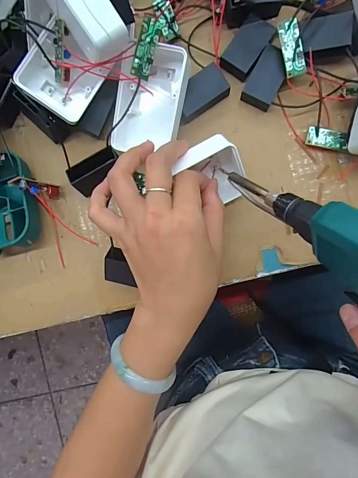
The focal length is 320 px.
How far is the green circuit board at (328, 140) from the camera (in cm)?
28.7
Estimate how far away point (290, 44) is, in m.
0.271
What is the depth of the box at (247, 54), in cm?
29.1
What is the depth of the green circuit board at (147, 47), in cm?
25.3
